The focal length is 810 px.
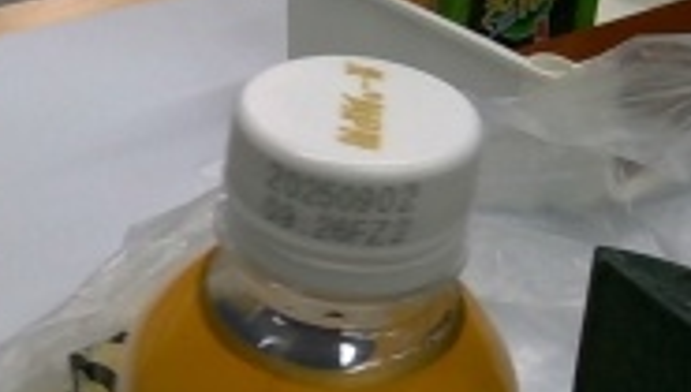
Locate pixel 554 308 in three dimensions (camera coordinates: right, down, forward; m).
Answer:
(0.077, 0.043, 0.321)

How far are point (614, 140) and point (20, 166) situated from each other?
25.6 cm

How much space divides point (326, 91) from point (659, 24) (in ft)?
1.247

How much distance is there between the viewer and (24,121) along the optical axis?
406mm

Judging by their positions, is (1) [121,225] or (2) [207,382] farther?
(1) [121,225]

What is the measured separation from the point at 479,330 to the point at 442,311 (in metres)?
0.012

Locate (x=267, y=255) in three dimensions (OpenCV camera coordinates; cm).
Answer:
(-1.0, 0.7, 9.9)

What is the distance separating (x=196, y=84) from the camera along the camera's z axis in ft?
1.500

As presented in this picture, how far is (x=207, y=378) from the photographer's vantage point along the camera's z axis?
0.106m

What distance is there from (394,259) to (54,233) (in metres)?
0.269

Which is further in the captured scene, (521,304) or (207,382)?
(521,304)

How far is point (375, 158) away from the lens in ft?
0.305

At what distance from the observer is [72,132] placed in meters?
0.402

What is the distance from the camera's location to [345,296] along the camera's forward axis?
100 mm

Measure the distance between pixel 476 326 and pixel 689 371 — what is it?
0.128 ft

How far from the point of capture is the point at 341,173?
0.091 meters

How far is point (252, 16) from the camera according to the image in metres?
0.543

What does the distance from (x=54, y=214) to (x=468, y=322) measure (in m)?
0.267

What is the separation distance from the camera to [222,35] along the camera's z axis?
514 mm

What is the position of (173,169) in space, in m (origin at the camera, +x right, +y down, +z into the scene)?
(-0.083, -0.013, 0.384)
